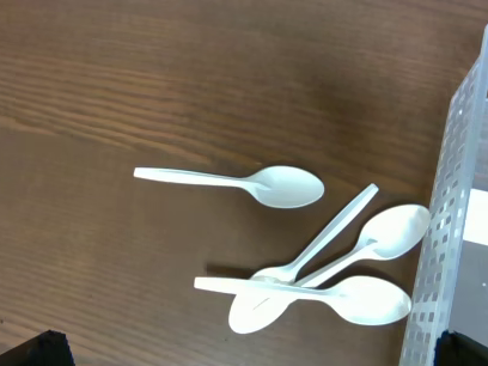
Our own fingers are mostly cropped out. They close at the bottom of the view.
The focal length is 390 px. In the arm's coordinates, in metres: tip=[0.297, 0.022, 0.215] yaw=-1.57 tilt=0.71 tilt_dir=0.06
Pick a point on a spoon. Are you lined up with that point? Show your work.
Spoon: at (284, 185)
Going straight down, the gripper lands at: (260, 328)
Gap right in the picture: about 0.020 m
Gap up in the picture: about 0.117 m
Picture right, in the arm's axes = (cos(yaw), sin(yaw)) = (cos(-1.57), sin(-1.57)) = (0.001, -1.000)
Picture up, in the arm's axes = (-sin(yaw), cos(yaw)) = (1.000, 0.001)
Move = gap right * picture right + gap up * picture up = 0.020 * (0.001, -1.000) + 0.117 * (1.000, 0.001) = (0.117, -0.020) m
Goal = tip + move = (0.297, 0.022) + (0.117, -0.020) = (0.414, 0.002) m
Length of the move = sqrt(0.117^2 + (-0.020)^2) = 0.119 m
Lined up (within 0.02 m)? 0.119 >= 0.02, so no
